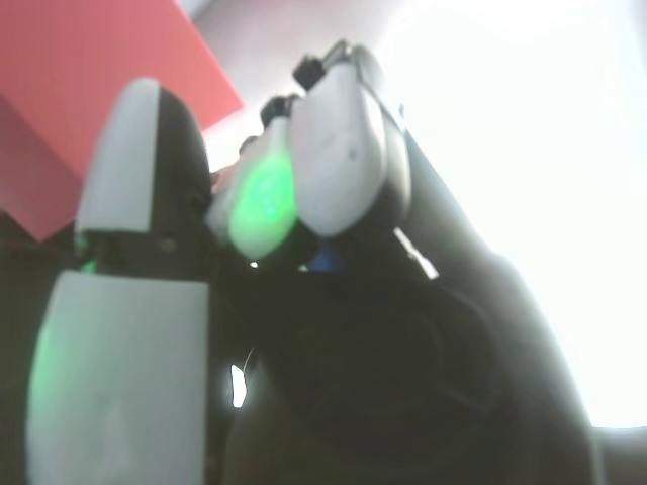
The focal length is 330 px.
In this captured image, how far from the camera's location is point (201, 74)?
16.2 cm

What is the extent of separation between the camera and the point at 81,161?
11.5 centimetres

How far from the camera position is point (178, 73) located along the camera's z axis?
151mm

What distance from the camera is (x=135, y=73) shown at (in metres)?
0.136

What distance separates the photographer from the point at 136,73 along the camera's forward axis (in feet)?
0.446
